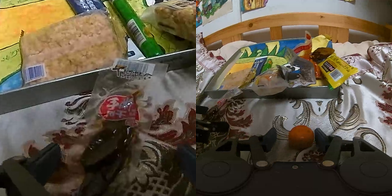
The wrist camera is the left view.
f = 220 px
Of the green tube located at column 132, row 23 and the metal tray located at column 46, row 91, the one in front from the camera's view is the metal tray.
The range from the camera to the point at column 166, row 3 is 223 mm.
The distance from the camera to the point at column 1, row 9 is 288 mm.
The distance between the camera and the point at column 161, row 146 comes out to 159 mm.
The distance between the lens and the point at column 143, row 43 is 221 mm.
